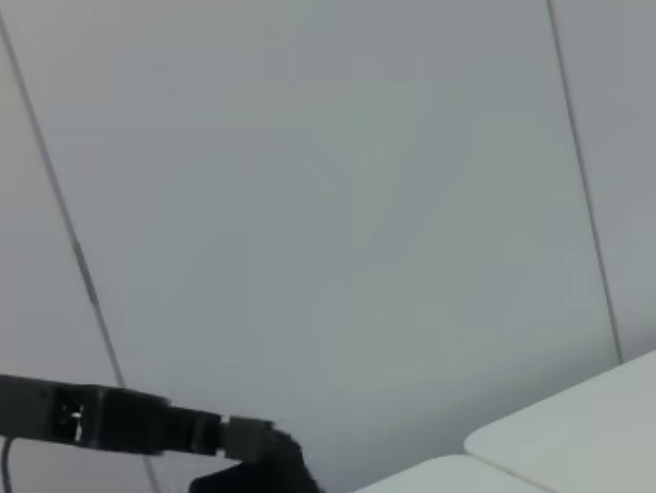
* **Euclidean the grey panelled wall located at [316, 126]–the point at [299, 368]:** 7.0 inches
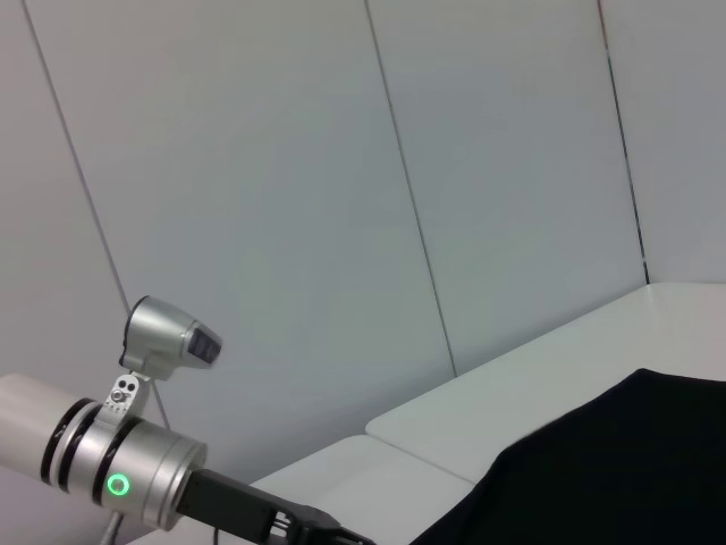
* **Euclidean the grey panelled wall located at [342, 172]–the shirt located at [600, 478]:** 18.5 inches
